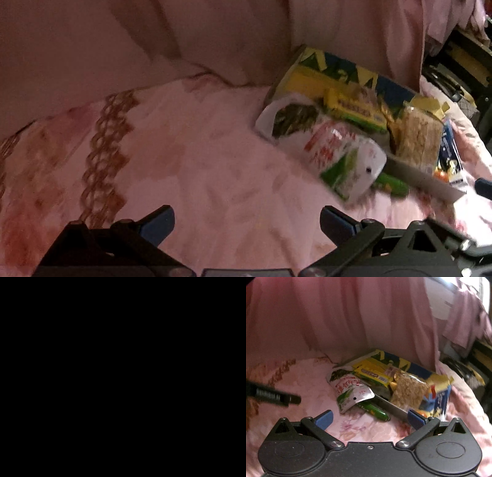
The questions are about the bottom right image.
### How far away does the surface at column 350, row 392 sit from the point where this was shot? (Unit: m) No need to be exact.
About 0.26 m.

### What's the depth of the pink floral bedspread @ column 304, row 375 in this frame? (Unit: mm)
About 324 mm.

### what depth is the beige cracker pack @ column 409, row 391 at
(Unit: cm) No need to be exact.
About 27 cm.

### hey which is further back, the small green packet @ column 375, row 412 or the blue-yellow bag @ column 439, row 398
The blue-yellow bag.

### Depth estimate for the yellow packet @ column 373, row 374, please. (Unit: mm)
About 317 mm.

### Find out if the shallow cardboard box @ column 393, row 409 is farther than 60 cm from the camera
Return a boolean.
False

